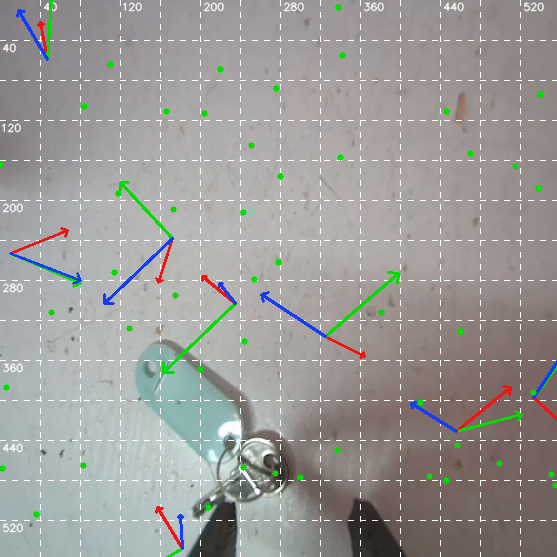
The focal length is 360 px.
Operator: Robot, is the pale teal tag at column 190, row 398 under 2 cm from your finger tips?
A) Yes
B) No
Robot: B) No
